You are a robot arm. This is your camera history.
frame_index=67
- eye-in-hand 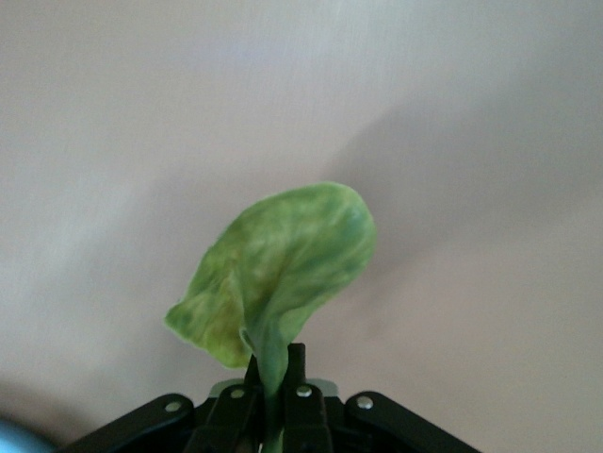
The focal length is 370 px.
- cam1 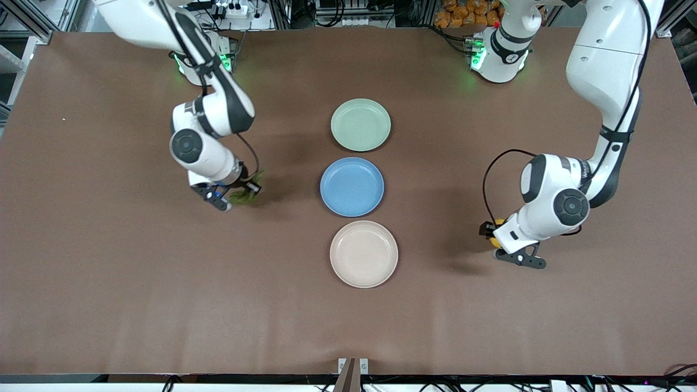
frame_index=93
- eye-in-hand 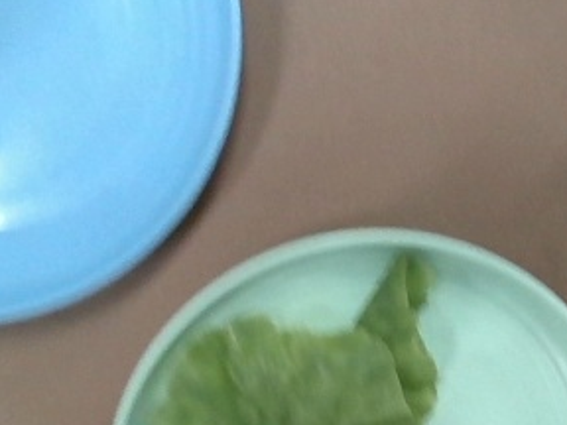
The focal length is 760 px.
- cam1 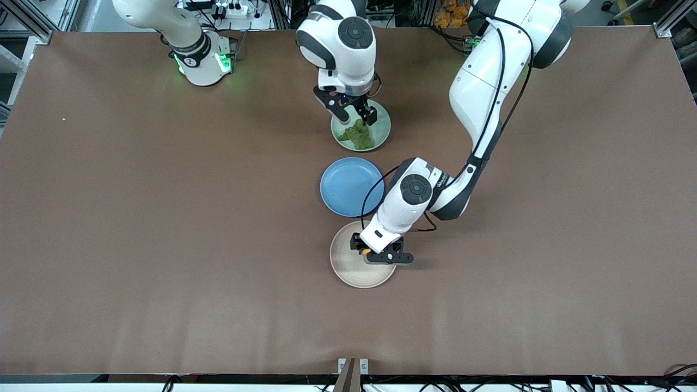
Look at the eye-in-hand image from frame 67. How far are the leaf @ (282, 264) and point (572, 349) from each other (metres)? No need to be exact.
0.22 m.

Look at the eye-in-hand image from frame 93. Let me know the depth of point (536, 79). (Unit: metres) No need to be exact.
0.29 m.

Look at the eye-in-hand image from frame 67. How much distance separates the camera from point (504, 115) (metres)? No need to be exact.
0.19 m.

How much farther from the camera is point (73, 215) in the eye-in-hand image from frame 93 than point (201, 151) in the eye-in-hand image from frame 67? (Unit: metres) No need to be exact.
0.09 m.

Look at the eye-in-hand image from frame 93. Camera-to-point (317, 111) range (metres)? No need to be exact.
0.29 m.

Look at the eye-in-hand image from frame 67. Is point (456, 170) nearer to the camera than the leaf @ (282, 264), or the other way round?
The leaf @ (282, 264).

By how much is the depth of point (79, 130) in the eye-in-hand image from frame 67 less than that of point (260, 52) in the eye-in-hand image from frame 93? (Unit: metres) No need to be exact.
0.10 m.

